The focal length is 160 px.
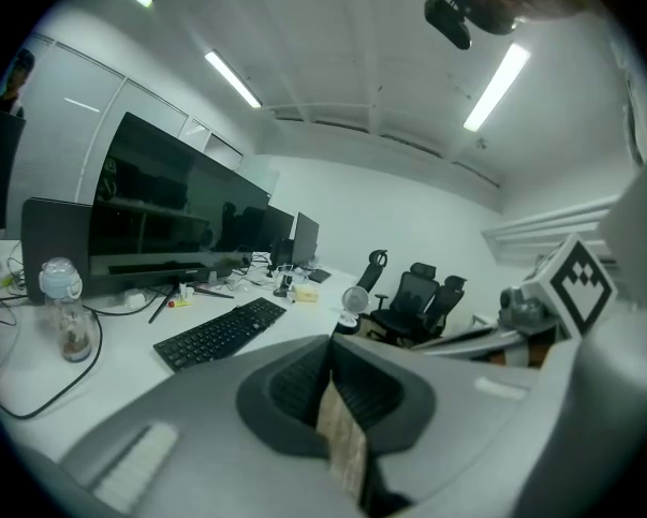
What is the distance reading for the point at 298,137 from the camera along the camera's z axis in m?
3.002

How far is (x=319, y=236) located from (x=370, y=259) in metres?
1.402

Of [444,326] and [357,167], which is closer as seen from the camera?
[444,326]

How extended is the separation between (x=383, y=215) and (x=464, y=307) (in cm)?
216.0

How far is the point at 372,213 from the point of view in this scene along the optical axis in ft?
8.605

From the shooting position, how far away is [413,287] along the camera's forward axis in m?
1.918

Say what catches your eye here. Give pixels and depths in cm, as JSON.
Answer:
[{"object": "keyboard", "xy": [219, 331], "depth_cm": 36.0}]

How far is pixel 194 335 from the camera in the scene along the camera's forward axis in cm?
31.2

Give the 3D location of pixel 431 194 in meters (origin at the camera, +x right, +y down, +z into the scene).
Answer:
(1.927, -1.150, 2.429)

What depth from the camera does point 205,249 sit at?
1.585ft

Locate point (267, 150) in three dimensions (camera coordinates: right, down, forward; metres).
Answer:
(-1.267, -2.424, 3.122)

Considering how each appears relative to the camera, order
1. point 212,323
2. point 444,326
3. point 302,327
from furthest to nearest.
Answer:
point 444,326 → point 302,327 → point 212,323

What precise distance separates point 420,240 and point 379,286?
1039 mm

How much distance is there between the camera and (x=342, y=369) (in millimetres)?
90

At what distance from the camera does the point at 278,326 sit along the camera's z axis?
1.724 ft

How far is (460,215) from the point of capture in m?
2.292

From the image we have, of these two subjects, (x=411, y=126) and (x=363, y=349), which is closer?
(x=363, y=349)

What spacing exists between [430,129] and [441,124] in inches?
9.25
